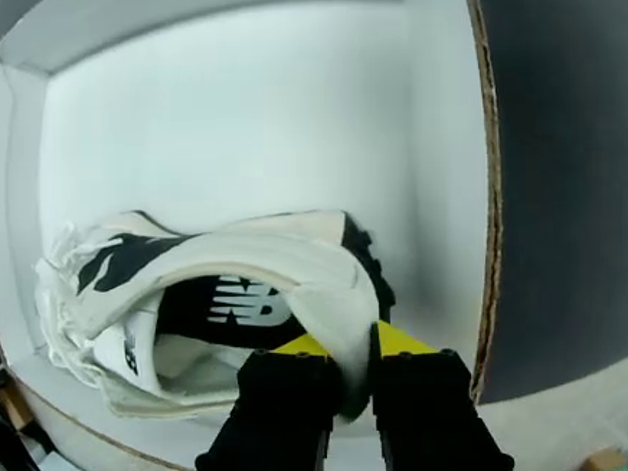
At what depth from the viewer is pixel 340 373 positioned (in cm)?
9.2

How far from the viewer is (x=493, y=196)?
0.291 ft

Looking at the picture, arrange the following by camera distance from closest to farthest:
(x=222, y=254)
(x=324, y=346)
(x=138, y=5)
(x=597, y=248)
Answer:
(x=324, y=346) < (x=222, y=254) < (x=138, y=5) < (x=597, y=248)

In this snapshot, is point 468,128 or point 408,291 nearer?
point 468,128

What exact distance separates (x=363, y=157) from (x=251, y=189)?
7.6cm

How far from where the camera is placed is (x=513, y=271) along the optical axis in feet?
0.62

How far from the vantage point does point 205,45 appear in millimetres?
188

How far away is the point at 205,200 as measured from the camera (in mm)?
202

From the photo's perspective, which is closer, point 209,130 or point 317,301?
point 317,301

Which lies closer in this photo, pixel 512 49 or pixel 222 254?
pixel 222 254

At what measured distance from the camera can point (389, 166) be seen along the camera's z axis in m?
0.18

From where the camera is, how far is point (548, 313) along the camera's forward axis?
7.45 inches

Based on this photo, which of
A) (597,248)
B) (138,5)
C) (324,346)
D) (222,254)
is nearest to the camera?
(324,346)

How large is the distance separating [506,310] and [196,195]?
0.24 metres

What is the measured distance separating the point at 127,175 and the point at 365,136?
0.611 ft

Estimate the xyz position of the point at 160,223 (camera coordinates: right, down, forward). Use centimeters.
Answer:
(-11.6, -0.6, 20.8)

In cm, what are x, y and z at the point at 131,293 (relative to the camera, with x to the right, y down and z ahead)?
(-7.8, 2.6, 11.1)

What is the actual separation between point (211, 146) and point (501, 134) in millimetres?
205

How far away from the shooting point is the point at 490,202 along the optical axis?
0.292ft

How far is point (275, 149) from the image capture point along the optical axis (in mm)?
192

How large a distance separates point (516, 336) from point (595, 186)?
0.473ft

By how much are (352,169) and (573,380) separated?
303 millimetres

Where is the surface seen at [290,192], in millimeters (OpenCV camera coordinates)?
(-15, -27, 194)
